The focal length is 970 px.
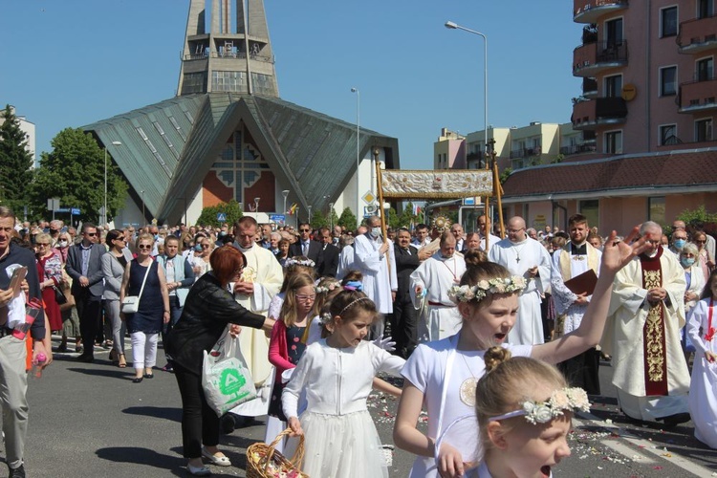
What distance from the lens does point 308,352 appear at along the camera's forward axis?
5.44 m

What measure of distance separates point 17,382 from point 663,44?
39.5 metres

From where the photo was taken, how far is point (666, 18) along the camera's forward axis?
41344mm

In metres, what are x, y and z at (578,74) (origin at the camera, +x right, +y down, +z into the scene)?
(10.48, -7.84, 46.03)

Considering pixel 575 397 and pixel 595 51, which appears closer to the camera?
pixel 575 397

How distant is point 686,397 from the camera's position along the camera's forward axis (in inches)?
369

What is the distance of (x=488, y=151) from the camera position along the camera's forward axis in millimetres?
22406

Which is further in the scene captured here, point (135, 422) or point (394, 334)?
point (394, 334)

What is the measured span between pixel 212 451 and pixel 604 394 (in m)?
5.28

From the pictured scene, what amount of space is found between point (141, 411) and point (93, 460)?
2140 millimetres

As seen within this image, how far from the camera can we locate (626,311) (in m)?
9.55

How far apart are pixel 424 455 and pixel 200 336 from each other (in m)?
3.92

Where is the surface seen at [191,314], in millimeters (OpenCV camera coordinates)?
(-1231, 554, 7141)

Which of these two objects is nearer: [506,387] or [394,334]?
[506,387]

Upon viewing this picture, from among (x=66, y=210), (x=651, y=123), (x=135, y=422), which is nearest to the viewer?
(x=135, y=422)

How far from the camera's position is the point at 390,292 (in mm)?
14445

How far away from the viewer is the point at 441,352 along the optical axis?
12.2 ft

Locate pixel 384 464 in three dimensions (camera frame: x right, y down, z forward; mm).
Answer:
(147, 1260, 5414)

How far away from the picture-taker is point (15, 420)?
620 cm

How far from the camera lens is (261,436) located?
27.9 feet

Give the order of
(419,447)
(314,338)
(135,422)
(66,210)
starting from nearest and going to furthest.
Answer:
(419,447) → (314,338) → (135,422) → (66,210)

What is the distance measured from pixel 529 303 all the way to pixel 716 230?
43.0 ft

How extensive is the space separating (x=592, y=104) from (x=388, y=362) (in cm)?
4124
